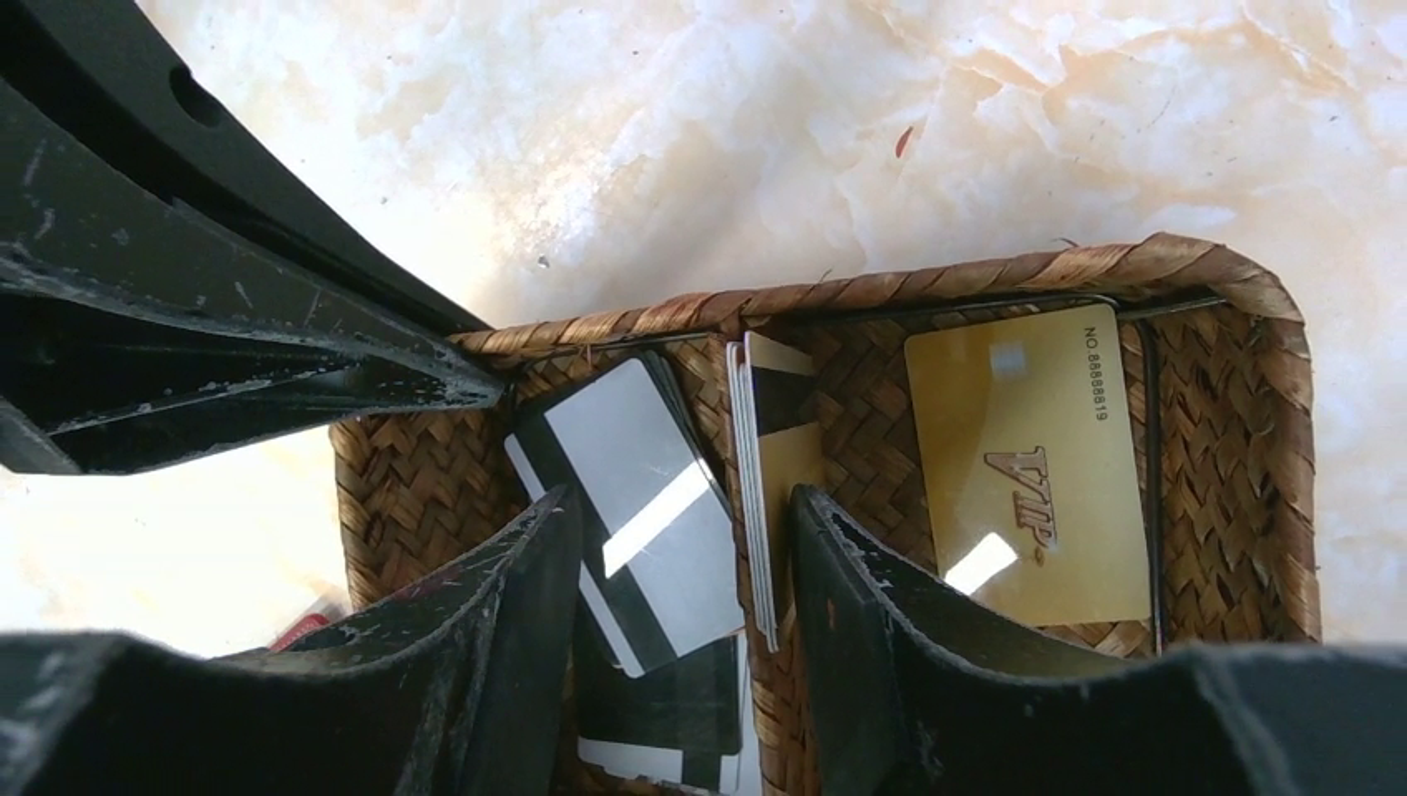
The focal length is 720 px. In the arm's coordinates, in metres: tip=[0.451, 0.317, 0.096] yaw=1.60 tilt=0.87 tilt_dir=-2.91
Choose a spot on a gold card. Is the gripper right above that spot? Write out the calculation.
Gold card: at (1029, 463)
Going straight down, the gripper lands at: (744, 466)
Offset right in the image ≈ 0.079 m
Offset up in the image ≈ 0.003 m
Image right, in the arm's axes = (cos(yaw), sin(yaw)) = (cos(1.60), sin(1.60)) = (-0.029, 1.000)
Image up, in the arm's axes = (-sin(yaw), cos(yaw)) = (-1.000, -0.029)
Move = offset right × image right + offset up × image up = 0.079 × (-0.029, 1.000) + 0.003 × (-1.000, -0.029) = (-0.005, 0.079) m
Goal = tip + move = (0.451, 0.317) + (-0.005, 0.079) = (0.446, 0.396) m
Distance to move = √((-0.005)² + 0.079²) = 0.079 m
Lined up (within 0.02 m)? 0.079 ≥ 0.02, so no
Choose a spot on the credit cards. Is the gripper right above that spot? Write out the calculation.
Credit cards: at (641, 506)
Going straight down, the gripper lands at: (744, 466)
Offset right in the image ≈ -0.031 m
Offset up in the image ≈ -0.013 m
Image right, in the arm's axes = (cos(yaw), sin(yaw)) = (cos(1.60), sin(1.60)) = (-0.029, 1.000)
Image up, in the arm's axes = (-sin(yaw), cos(yaw)) = (-1.000, -0.029)
Move = offset right × image right + offset up × image up = -0.031 × (-0.029, 1.000) + (-0.013) × (-1.000, -0.029) = (0.014, -0.031) m
Goal = tip + move = (0.451, 0.317) + (0.014, -0.031) = (0.465, 0.286) m
Distance to move = √(0.014² + (-0.031)²) = 0.034 m
Lined up (within 0.02 m)? 0.034 ≥ 0.02, so no
